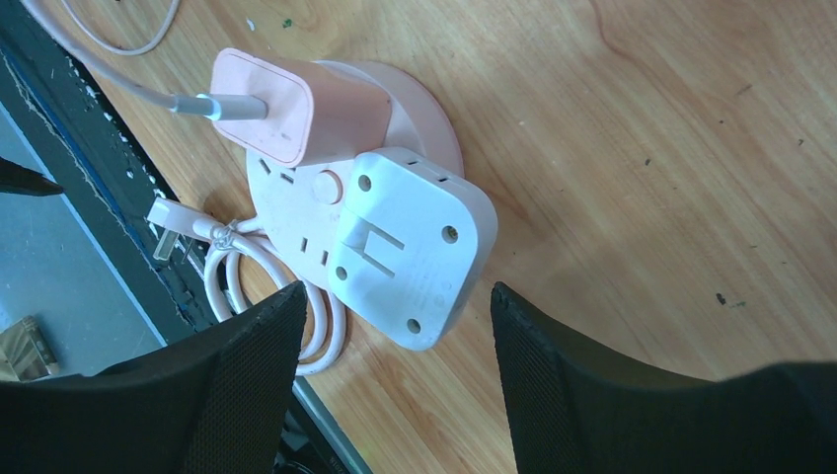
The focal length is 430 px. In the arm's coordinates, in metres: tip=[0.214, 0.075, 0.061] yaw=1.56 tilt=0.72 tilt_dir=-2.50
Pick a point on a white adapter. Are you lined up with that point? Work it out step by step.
White adapter: pixel (417, 227)
Going straight down, the gripper lands at: (401, 287)
Gap right in the picture ~ 0.007 m
Gap up in the picture ~ 0.023 m
Picture right, in the arm's axes = (cos(yaw), sin(yaw)) = (cos(1.56), sin(1.56)) = (0.011, 1.000)
Picture up, in the arm's axes = (-sin(yaw), cos(yaw)) = (-1.000, 0.011)
Move = gap right * picture right + gap up * picture up = 0.007 * (0.011, 1.000) + 0.023 * (-1.000, 0.011) = (-0.023, 0.007) m
New position = tip + move = (0.214, 0.075) + (-0.023, 0.007) = (0.191, 0.082) m
Length of the move = sqrt((-0.023)**2 + 0.007**2) = 0.024 m
Lined up (within 0.02 m)? 0.024 >= 0.02, so no
